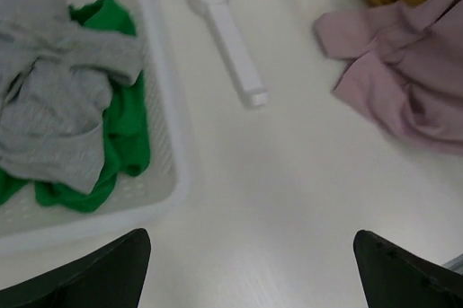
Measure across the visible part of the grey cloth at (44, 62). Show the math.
True span ≈ 18.2 cm
Edge pixels: (2, 168), (67, 5)
Apparent span = √((67 - 2)² + (168 - 5)²) = 175 px
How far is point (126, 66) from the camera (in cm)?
34.6
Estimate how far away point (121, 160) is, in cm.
38.4
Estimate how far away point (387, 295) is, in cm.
11.8
